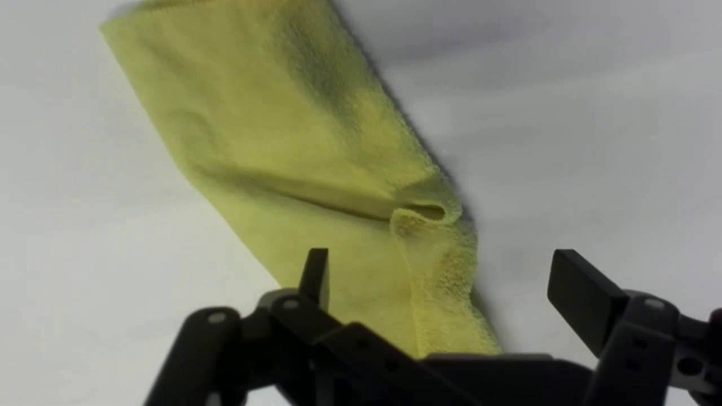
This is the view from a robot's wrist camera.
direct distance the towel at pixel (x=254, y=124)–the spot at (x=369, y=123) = 7 cm
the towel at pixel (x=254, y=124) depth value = 25 cm
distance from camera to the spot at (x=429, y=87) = 25 cm
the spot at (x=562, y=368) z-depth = 9 cm
